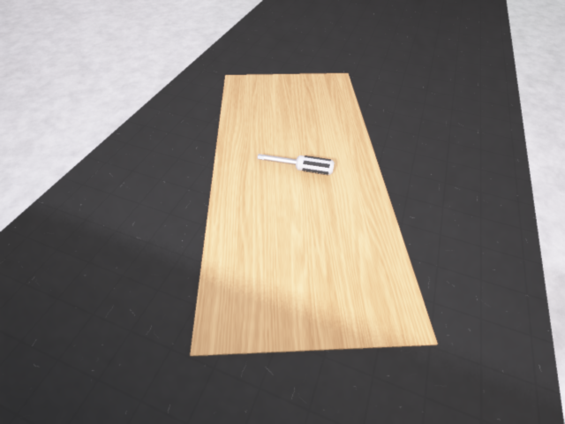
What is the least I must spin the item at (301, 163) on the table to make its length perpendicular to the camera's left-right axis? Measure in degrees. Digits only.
79
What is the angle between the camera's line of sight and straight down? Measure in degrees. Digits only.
38
